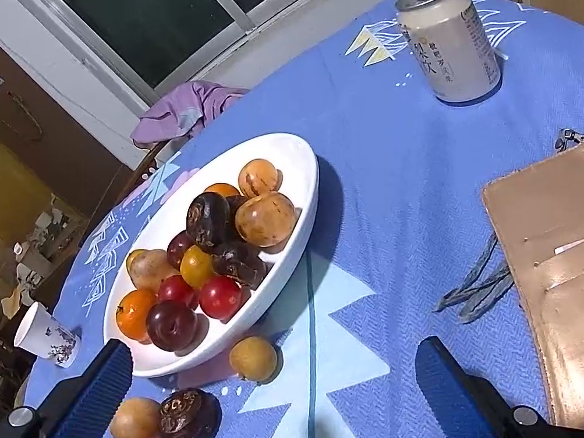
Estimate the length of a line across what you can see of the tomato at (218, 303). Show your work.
True span ≈ 3.1 cm
Edge pixels: (214, 318), (227, 277)
Span in the image = √((227 − 214)² + (318 − 277)²) = 43 px
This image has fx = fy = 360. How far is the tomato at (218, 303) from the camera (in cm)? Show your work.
Distance = focal length × true span / span in the image = 360 × 3.1 / 43 = 26.0 cm
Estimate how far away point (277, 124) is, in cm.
43.9
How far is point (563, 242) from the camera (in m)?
0.133
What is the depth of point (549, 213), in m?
0.146
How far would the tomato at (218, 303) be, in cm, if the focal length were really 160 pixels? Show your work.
Distance = focal length × true span / span in the image = 160 × 3.1 / 43 = 11.5 cm
